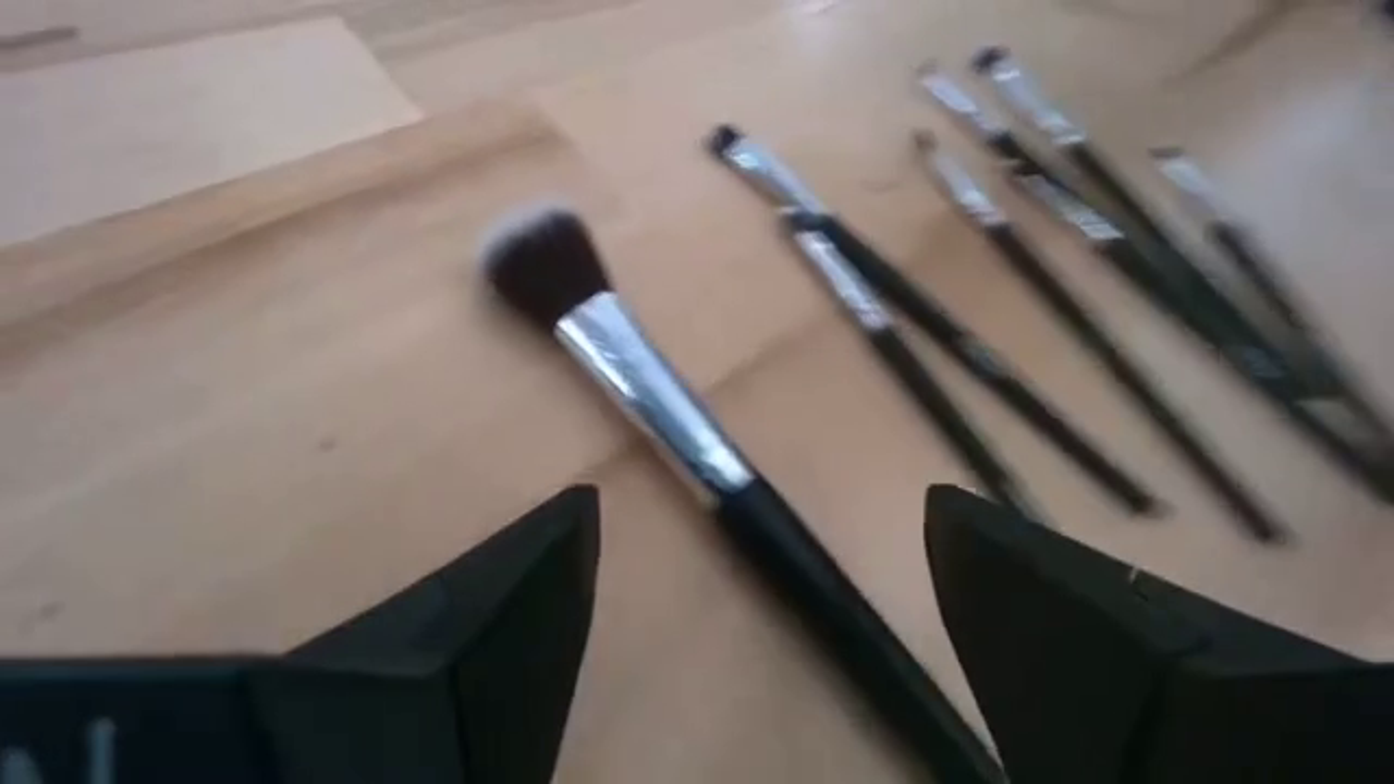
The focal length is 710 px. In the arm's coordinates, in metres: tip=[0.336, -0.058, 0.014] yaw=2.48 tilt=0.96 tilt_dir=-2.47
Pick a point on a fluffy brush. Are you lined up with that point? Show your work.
Fluffy brush: pixel (652, 414)
Going straight down, the gripper lands at: (738, 550)
Offset right in the picture ≈ -0.017 m
Offset up in the picture ≈ 0.022 m
Picture right, in the arm's axes = (cos(yaw), sin(yaw)) = (cos(2.48), sin(2.48)) = (-0.789, 0.614)
Picture up, in the arm's axes = (-sin(yaw), cos(yaw)) = (-0.614, -0.789)
Move = offset right × picture right + offset up × picture up = -0.017 × (-0.789, 0.614) + 0.022 × (-0.614, -0.789) = (0.000, -0.028) m
New position = tip + move = (0.336, -0.058) + (0.000, -0.028) = (0.336, -0.086) m
Length of the move = √(0.000² + (-0.028)²) = 0.028 m
Lined up (within 0.02 m)? 0.028 ≥ 0.02, so no
